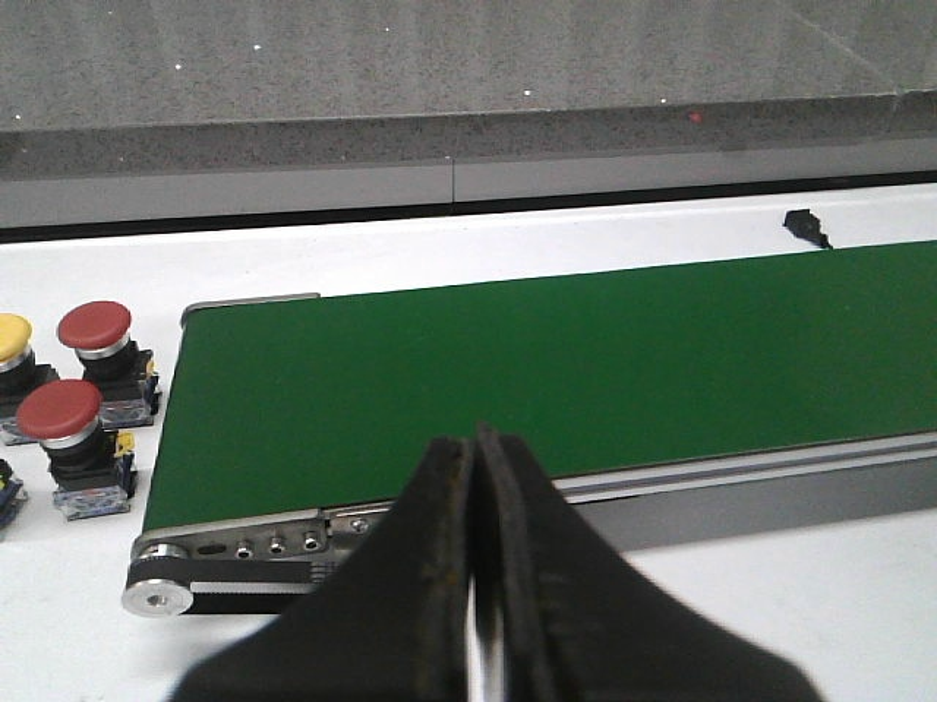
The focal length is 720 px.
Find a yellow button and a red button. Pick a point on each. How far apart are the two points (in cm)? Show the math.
Yellow button: pixel (15, 328), depth: about 39.7 cm
Red button: pixel (60, 408), depth: about 35.3 cm
Offset across the image: about 6.3 cm
Depth offset = 39.7 - 35.3 = 4.4 cm
Distance = sqrt(offset across the image^2 + depth offset^2) = sqrt(6.3^2 + 4.4^2) = 7.7 cm
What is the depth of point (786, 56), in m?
0.655
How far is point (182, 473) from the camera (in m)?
0.333
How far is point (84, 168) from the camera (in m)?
0.555
